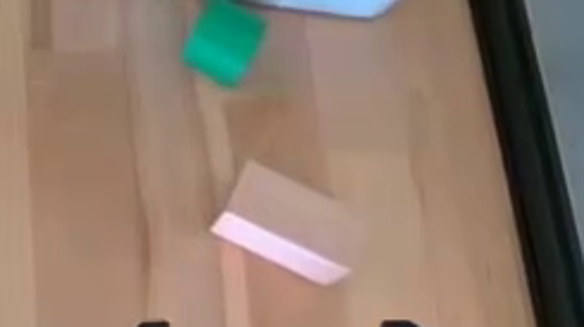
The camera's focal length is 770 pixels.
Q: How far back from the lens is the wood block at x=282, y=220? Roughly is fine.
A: 0.34 metres
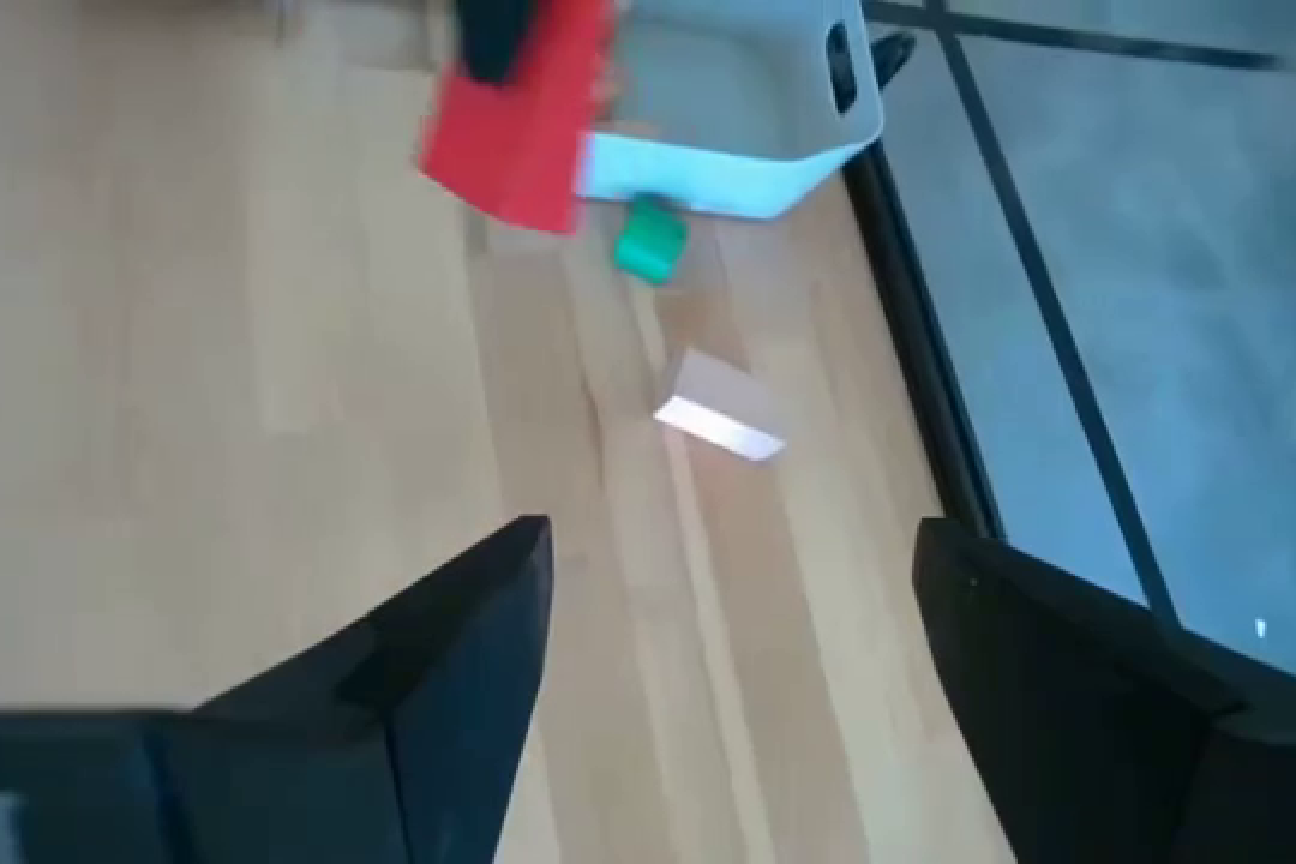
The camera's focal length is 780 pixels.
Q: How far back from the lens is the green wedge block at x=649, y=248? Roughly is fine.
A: 0.40 metres
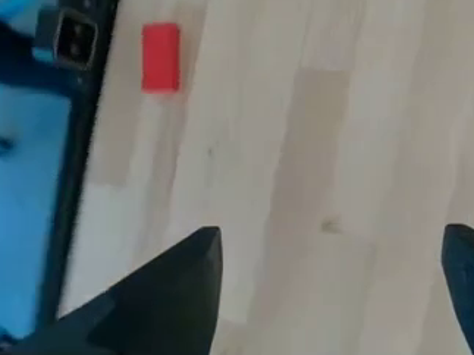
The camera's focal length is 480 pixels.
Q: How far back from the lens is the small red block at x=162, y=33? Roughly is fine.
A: 0.44 metres
